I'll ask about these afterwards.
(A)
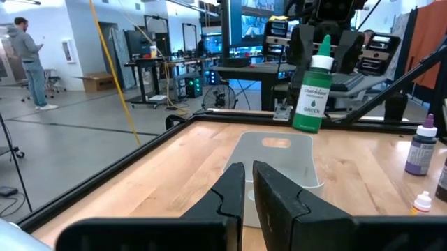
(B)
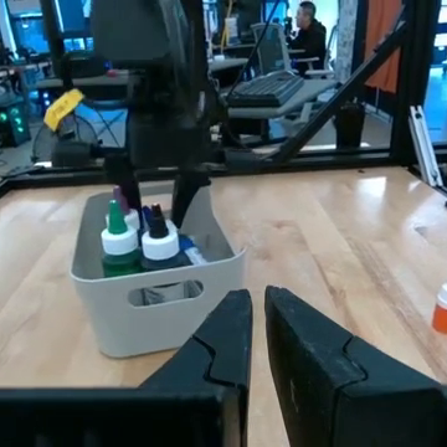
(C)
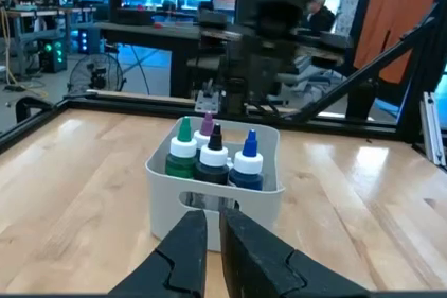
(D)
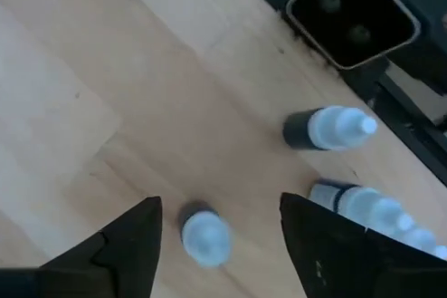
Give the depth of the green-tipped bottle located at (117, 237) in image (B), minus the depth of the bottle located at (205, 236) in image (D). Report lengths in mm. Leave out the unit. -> 195
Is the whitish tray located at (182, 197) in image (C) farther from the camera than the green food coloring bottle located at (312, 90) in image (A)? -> yes
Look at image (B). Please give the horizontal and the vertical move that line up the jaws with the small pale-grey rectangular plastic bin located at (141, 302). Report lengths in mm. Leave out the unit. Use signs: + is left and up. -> [+67, -102]
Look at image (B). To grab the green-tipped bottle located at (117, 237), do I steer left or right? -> left
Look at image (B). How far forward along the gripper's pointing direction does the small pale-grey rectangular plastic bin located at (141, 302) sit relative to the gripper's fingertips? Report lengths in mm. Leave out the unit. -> 171
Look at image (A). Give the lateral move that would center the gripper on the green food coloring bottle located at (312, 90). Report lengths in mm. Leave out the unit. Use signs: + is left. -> -96
